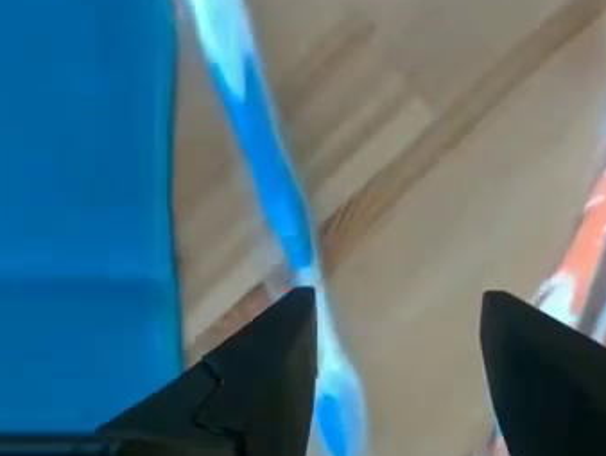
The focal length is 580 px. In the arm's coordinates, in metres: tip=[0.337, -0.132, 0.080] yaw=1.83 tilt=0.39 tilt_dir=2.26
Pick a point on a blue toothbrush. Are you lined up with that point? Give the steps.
Blue toothbrush: at (275, 194)
Spot straight below the gripper: (297, 243)
Gap right in the image ≈ -0.007 m
Gap up in the image ≈ 0.014 m
Image right, in the arm's axes = (cos(yaw), sin(yaw)) = (cos(1.83), sin(1.83)) = (-0.256, 0.967)
Image up, in the arm's axes = (-sin(yaw), cos(yaw)) = (-0.967, -0.256)
Move = gap right × image right + gap up × image up = -0.007 × (-0.256, 0.967) + 0.014 × (-0.967, -0.256) = (-0.012, -0.010) m
Target = tip + move = (0.337, -0.132) + (-0.012, -0.010) = (0.325, -0.142) m
Distance to move = √((-0.012)² + (-0.010)²) = 0.016 m
Lined up (within 0.02 m)? 0.016 < 0.02, so yes
